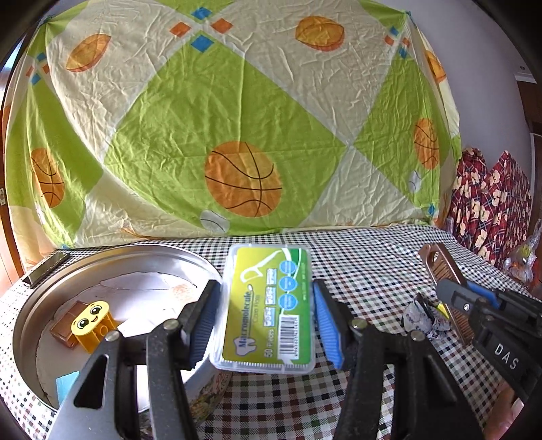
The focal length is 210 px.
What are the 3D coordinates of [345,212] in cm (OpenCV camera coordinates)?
(19.7, -4.7, 48.2)

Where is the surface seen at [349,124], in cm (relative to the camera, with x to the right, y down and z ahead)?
(19.2, -24.3, 39.9)

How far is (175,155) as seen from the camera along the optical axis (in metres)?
0.358

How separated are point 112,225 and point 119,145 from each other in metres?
0.187

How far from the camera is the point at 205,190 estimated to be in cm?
39.6

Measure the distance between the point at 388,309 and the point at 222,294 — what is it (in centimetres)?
23.7

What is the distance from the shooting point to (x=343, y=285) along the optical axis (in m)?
0.292

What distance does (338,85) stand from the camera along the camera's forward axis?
361mm

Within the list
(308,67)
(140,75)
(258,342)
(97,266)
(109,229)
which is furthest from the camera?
(109,229)

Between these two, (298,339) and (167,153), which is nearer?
(298,339)

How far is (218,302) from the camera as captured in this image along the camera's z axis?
0.349 feet

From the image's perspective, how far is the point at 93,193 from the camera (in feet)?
1.153

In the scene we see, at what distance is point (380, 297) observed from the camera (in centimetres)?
25.8

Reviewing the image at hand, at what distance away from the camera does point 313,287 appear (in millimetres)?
111

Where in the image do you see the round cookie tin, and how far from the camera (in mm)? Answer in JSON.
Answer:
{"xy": [111, 261], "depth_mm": 254}

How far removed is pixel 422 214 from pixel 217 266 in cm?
60.3

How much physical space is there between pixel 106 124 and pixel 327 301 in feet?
1.598

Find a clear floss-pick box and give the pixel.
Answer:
(267, 307)

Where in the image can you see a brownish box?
(64, 324)

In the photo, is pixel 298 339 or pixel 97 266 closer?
pixel 298 339
